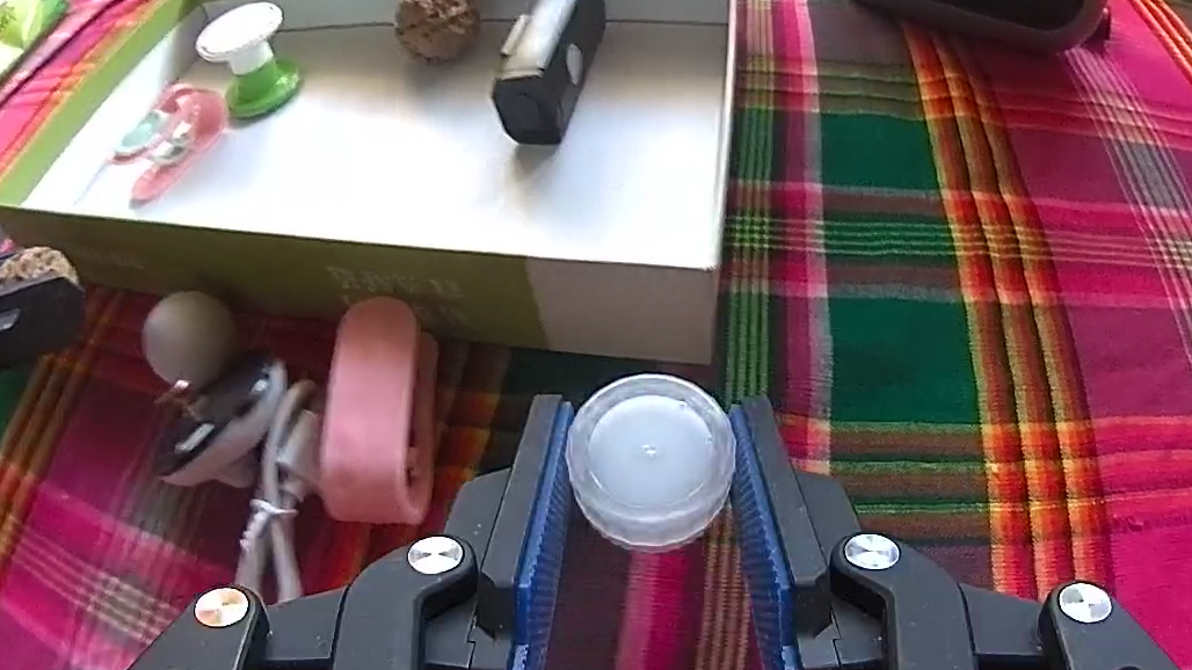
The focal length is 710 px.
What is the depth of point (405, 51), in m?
0.25
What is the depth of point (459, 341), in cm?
16.8
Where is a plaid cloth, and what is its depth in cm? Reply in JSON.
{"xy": [1083, 311], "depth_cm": 16.5}
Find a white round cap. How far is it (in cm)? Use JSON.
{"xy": [651, 446], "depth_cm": 10.8}
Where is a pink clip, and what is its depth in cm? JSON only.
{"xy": [380, 390], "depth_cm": 13.5}
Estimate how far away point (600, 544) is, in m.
0.14
